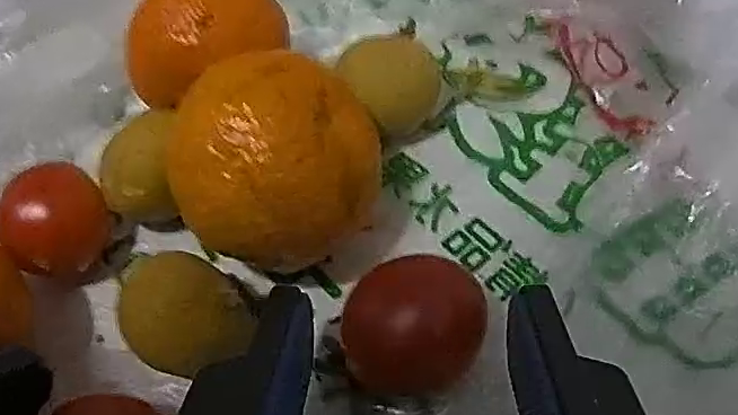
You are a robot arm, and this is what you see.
From the camera's angle, does the orange fruit at (270,150) head right if it's pushed away from the red tomato at (414,318)?
no
If I tell someone standing where the camera is to look right of the orange fruit at (270,150) to find the red tomato at (414,318), is that correct advice?
yes
